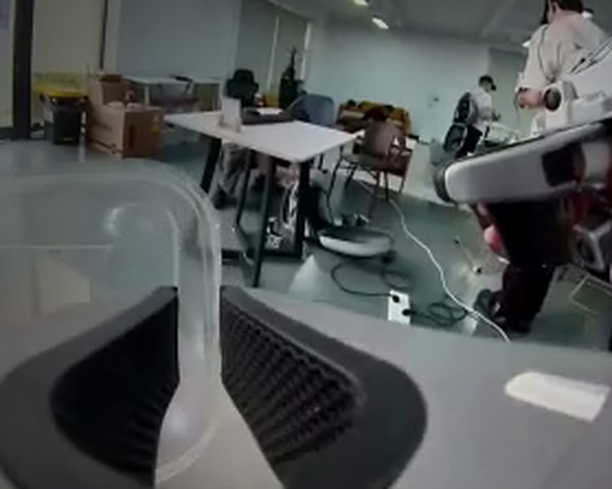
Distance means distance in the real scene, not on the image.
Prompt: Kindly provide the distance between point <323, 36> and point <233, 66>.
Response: 312 cm

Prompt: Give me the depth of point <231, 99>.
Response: 124 cm

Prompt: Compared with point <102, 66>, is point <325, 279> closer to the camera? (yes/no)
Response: yes

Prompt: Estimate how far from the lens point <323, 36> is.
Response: 645 cm

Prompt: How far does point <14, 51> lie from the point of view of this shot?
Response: 181 cm

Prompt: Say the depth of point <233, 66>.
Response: 446 cm

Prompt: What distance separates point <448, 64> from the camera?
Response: 615 cm

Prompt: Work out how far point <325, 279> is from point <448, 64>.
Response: 628 cm

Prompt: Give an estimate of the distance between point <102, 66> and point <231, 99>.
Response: 270 cm

